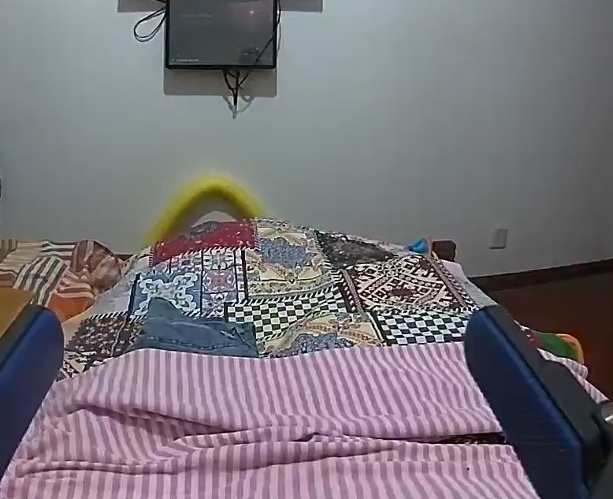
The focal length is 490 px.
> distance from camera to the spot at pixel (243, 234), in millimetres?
1080 millimetres
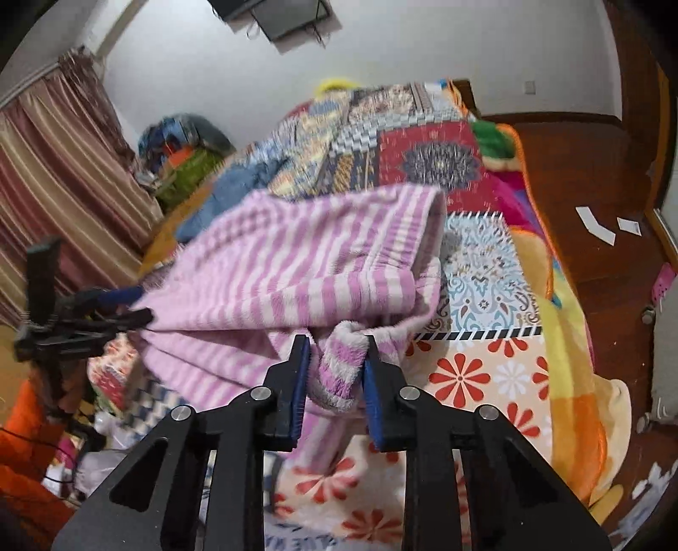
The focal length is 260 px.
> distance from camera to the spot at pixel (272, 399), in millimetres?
77 millimetres
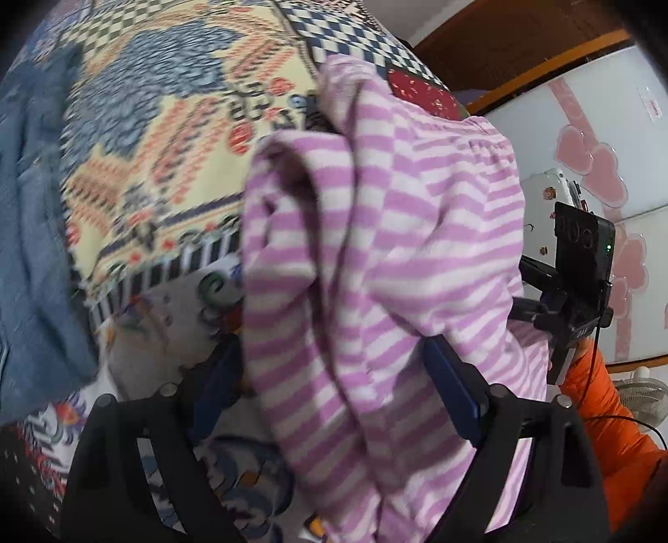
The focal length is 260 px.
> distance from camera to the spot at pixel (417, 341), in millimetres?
109 millimetres
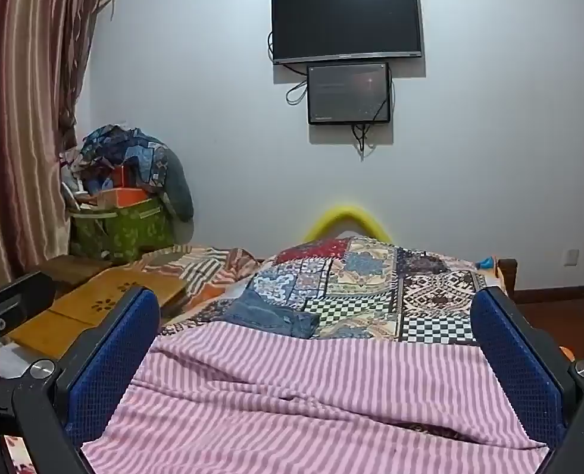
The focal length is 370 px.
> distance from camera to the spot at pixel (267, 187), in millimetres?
1953 millimetres
